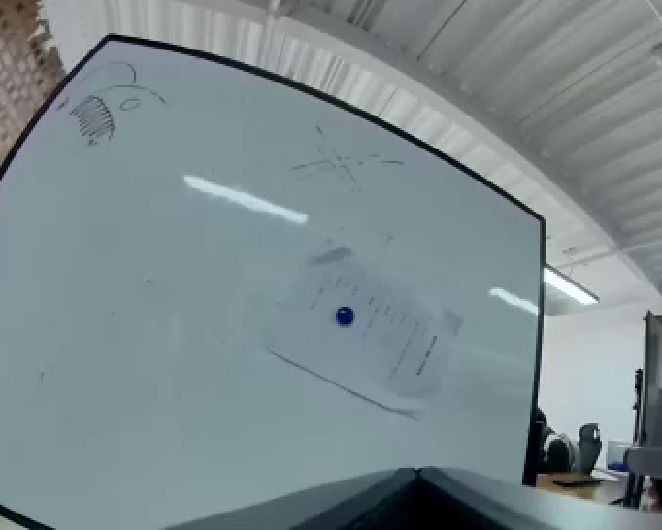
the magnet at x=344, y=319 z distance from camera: 18.9 inches
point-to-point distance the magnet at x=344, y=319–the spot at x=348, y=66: 63.0 inches
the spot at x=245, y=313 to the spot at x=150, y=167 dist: 11.3 inches
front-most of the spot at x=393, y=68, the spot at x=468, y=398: The spot at x=468, y=398
